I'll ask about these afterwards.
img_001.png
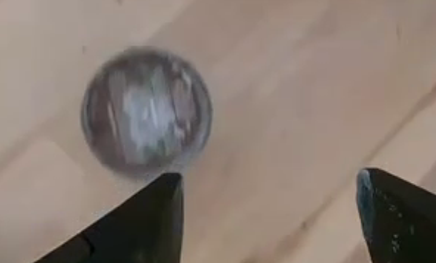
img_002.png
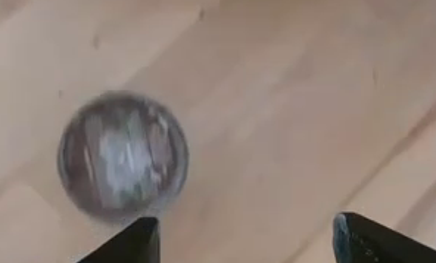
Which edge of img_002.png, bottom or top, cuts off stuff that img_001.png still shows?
Bottom.
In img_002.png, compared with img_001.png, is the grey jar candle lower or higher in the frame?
Lower.
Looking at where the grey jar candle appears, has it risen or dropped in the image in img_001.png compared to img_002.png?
Risen.
